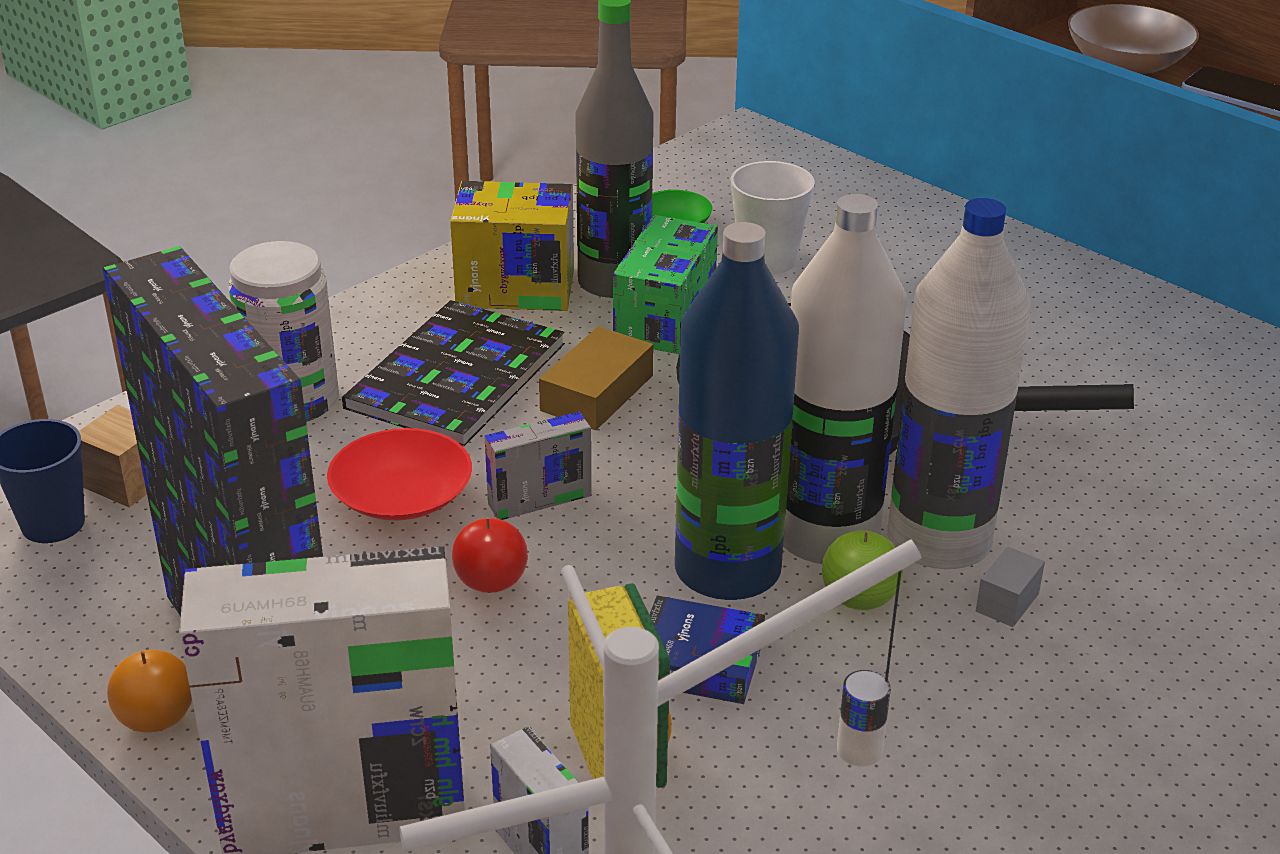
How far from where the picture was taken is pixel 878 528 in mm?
1443

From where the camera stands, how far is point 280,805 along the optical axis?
115.4cm

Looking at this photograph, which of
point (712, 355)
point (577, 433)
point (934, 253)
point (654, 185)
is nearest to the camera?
point (712, 355)

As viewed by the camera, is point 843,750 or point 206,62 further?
point 206,62

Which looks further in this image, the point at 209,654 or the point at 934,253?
the point at 934,253

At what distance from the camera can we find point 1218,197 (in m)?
1.724

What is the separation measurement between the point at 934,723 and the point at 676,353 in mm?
526

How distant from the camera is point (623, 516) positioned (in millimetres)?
1484

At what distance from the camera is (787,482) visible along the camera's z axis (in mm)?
1370

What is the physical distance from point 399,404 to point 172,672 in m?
0.407

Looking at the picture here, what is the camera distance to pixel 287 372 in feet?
3.648

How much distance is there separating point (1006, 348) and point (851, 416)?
0.128 metres

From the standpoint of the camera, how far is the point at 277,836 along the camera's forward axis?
1.171 metres

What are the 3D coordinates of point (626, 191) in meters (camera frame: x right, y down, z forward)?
(-0.013, -0.230, 1.703)

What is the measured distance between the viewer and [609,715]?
0.897 metres

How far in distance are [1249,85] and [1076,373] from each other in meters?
0.806

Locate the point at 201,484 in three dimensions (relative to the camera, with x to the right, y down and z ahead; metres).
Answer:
(-0.296, 0.039, 1.176)
